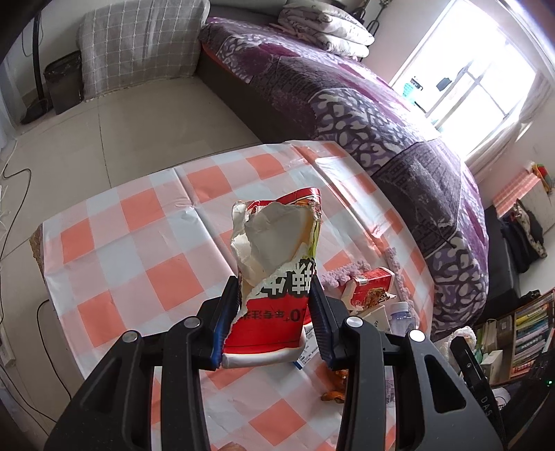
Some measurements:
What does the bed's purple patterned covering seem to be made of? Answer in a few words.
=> Soft fabric
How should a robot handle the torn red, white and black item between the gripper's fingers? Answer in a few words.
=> Grip gently, avoiding further tearing
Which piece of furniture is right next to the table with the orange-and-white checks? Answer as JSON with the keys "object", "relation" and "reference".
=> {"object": "bed", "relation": "next to", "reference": "checked table"}
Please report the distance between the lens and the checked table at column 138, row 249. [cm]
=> 23.7
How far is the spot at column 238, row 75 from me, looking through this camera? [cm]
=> 70.1
